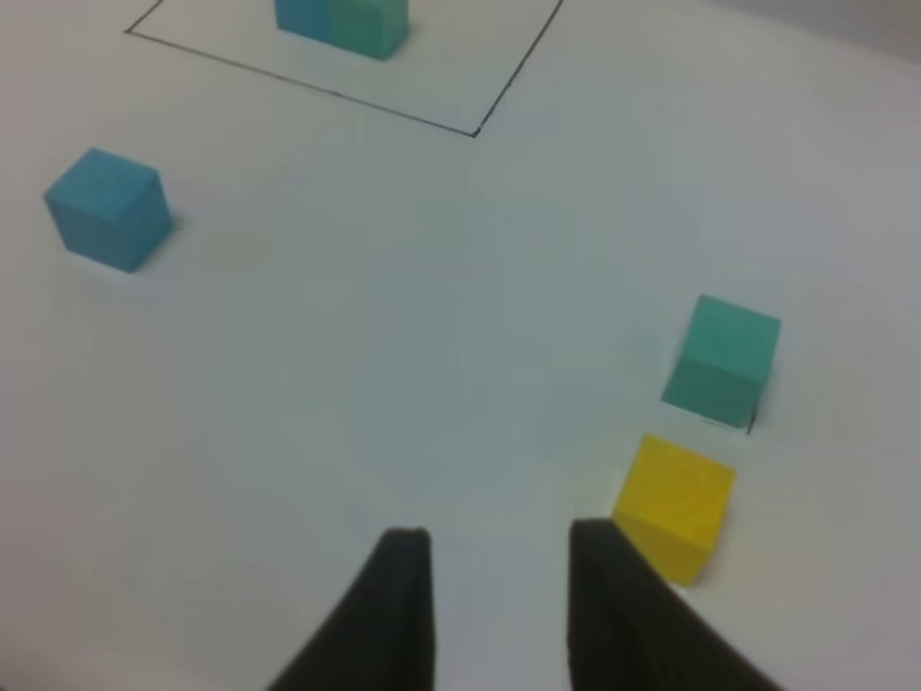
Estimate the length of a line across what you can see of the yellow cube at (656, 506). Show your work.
Physical span ≈ 4.2 cm
Opposite edges: (621, 492), (719, 532)
Span in the image = sqrt((719 - 621)^2 + (532 - 492)^2) = 106 px
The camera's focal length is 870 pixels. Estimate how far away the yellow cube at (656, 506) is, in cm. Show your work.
Depth = focal length * physical span / span in the image = 870 * 4.2 / 106 = 34.5 cm
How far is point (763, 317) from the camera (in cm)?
42.3
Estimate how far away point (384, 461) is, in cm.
40.3
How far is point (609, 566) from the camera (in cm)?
10.2
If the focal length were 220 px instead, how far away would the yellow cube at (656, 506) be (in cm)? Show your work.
Depth = focal length * physical span / span in the image = 220 * 4.2 / 106 = 8.7 cm
